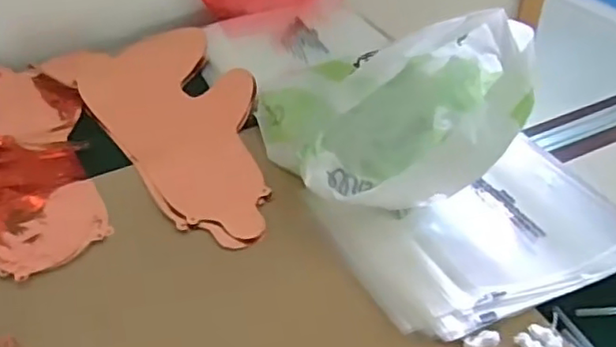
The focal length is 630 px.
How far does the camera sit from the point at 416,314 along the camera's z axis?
589 millimetres

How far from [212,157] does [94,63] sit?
0.915ft

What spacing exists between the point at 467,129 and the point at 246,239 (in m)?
0.242

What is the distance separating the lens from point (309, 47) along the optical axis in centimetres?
89.6

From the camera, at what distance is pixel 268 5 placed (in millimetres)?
979

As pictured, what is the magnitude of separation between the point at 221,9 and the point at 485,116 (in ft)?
1.621

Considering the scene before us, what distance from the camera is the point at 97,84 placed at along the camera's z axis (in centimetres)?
85.2

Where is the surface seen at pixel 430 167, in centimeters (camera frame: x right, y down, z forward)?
(11.2, -0.6, 64.7)

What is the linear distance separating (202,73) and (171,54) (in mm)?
58

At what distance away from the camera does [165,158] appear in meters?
0.758

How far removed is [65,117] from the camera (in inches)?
33.57

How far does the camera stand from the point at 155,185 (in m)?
0.716

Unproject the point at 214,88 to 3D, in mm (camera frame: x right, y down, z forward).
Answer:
(-133, -117, 852)

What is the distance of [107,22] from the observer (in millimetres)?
907

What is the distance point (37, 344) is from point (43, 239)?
0.482 feet

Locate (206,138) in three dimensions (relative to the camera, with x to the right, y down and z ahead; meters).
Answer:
(-0.132, -0.045, 0.784)

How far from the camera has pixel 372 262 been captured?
631 millimetres
